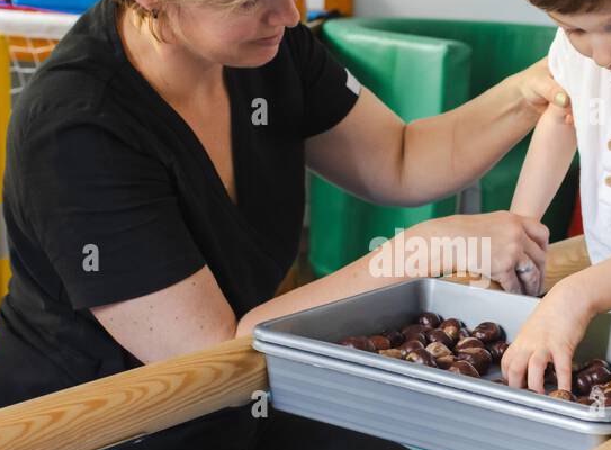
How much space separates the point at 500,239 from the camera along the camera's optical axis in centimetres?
138

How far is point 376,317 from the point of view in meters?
1.32

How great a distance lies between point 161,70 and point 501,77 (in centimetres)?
248

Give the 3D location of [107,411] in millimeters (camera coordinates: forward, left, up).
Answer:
(1081, 158, -150)

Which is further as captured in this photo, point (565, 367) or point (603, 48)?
point (603, 48)

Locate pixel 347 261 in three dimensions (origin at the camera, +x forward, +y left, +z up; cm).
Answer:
(350, -11, -10)

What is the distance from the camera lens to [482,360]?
121cm

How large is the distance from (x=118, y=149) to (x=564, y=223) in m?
2.44

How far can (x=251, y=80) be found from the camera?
5.47ft

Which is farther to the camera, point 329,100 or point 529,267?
point 329,100

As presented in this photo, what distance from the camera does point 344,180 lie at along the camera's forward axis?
6.09 ft

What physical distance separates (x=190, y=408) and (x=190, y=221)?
15.7 inches

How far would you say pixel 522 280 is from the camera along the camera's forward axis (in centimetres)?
142

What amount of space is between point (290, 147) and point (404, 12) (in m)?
2.64

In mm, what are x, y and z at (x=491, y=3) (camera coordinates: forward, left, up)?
(4229, -588, 698)

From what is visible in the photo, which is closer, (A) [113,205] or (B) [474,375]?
(B) [474,375]

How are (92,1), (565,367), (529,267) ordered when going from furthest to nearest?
(92,1), (529,267), (565,367)

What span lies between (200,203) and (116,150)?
0.13m

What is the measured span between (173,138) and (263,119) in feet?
0.71

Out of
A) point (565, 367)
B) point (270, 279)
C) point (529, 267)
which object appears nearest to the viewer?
point (565, 367)

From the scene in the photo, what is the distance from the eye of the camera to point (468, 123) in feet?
5.91

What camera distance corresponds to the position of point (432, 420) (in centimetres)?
110

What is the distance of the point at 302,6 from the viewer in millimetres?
3466
